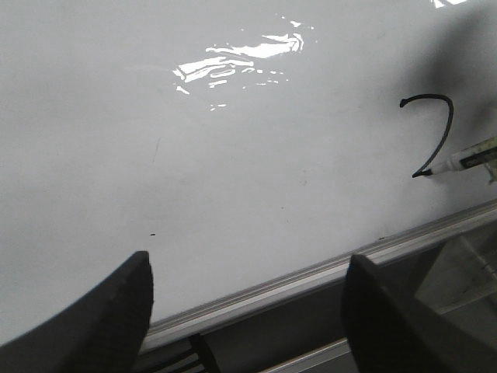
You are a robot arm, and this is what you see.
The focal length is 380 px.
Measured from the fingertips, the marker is 24.6 cm away.
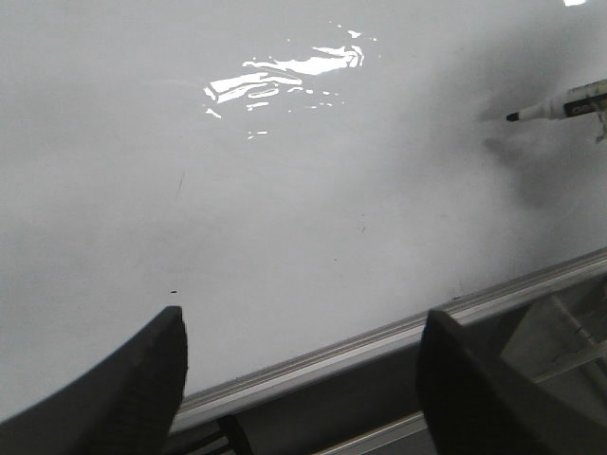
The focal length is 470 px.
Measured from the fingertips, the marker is 21.0 cm away.
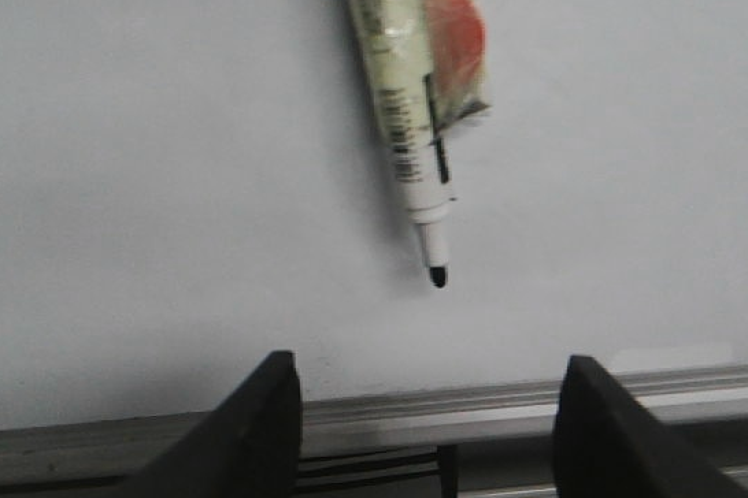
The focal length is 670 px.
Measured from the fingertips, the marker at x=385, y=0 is 8.6 cm away.
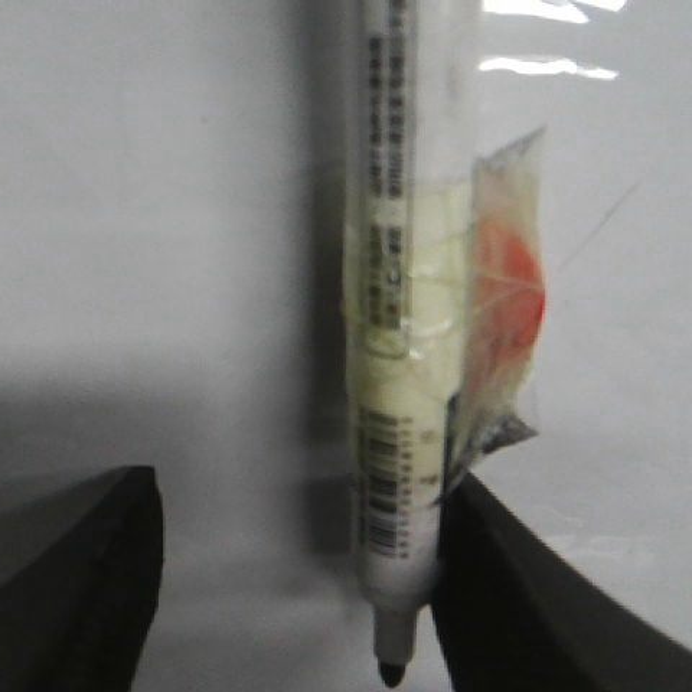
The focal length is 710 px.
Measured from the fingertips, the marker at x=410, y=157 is 6.4 cm away.
